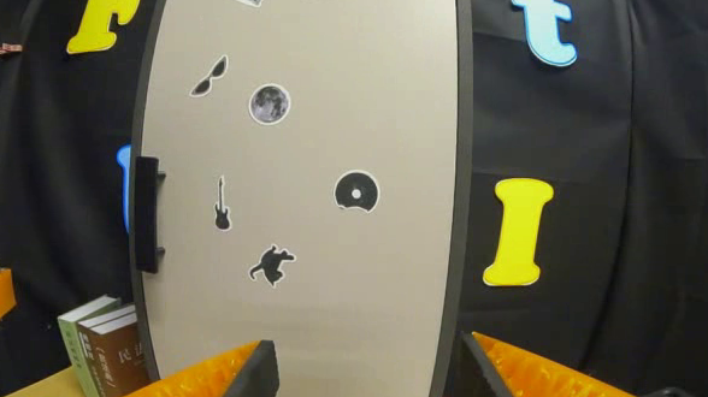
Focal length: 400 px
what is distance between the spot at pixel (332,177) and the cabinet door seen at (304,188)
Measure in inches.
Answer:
roughly 1.2 in
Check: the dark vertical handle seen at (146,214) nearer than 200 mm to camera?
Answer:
no
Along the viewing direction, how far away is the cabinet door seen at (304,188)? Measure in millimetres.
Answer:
roughly 360 mm
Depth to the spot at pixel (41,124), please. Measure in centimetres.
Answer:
roughly 73.6 cm
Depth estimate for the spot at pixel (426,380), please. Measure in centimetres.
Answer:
roughly 37.3 cm
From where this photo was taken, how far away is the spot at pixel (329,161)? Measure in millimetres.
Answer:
roughly 356 mm
